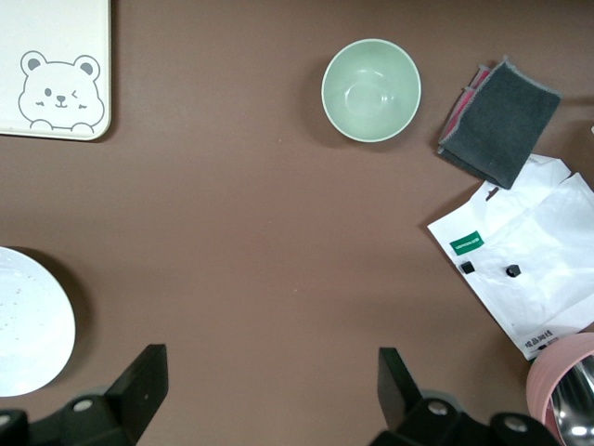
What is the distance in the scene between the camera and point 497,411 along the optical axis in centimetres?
56.1

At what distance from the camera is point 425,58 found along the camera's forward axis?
0.480 metres

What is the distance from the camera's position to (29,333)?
1.748 ft

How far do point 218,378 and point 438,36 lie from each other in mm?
583

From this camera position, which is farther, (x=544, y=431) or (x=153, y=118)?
(x=153, y=118)

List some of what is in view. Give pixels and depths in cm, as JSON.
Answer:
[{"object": "white plate", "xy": [28, 320], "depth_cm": 53.0}]

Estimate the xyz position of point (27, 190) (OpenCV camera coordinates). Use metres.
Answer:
(-0.387, -0.048, 0.506)

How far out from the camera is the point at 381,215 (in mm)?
512

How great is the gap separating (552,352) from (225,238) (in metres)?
0.486

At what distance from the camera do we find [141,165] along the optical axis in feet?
1.642

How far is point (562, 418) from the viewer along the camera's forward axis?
1.626 feet

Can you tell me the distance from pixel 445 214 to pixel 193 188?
14.14 inches

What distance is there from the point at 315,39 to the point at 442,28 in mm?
170

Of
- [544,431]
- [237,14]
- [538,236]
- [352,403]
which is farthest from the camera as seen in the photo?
[352,403]

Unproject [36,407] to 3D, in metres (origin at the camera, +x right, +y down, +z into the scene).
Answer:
(-0.412, 0.286, 0.558)

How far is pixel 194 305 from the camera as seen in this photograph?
0.533 m

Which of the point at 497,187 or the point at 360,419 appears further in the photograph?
the point at 360,419

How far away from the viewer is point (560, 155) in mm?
500
